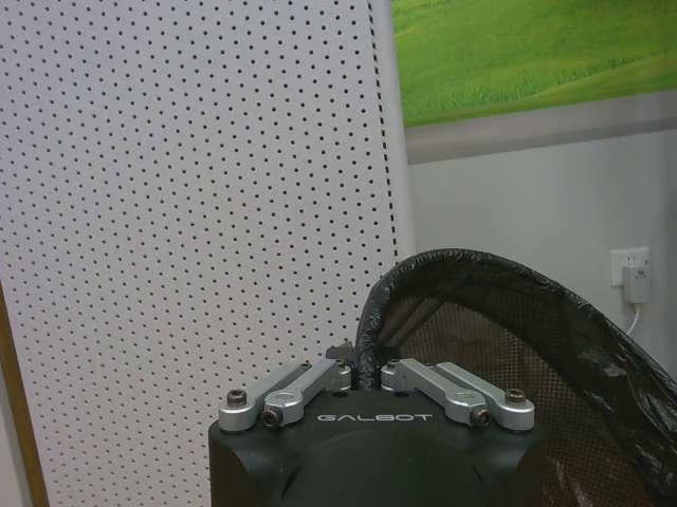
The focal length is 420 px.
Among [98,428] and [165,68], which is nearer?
[165,68]

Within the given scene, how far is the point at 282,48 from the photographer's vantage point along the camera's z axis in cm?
46.8

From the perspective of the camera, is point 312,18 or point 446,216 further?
point 446,216

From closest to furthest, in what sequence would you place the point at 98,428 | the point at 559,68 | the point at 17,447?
the point at 98,428 → the point at 17,447 → the point at 559,68

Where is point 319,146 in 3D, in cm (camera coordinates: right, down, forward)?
(-2.3, -13.0, 47.9)

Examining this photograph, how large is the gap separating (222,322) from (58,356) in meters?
0.236

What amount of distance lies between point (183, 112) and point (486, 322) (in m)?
0.409

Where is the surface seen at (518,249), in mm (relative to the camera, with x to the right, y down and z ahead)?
(420, -21, 978)

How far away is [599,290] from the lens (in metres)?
0.970

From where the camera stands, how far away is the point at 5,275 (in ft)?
1.780

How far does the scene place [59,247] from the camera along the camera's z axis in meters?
0.529

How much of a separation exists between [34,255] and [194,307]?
0.730 ft

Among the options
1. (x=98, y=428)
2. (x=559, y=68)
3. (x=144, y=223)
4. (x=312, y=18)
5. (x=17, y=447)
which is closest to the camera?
(x=312, y=18)

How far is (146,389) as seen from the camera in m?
0.543

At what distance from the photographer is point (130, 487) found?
56.4cm

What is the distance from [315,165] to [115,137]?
0.248 meters

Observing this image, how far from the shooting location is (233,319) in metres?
0.518

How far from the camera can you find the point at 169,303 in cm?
52.4

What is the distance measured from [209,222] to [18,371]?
15.75 inches

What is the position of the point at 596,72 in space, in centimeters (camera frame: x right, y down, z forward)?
(56.4, -41.2, 91.1)

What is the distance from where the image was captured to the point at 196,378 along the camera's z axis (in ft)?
1.750

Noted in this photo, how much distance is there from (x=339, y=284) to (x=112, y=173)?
309mm
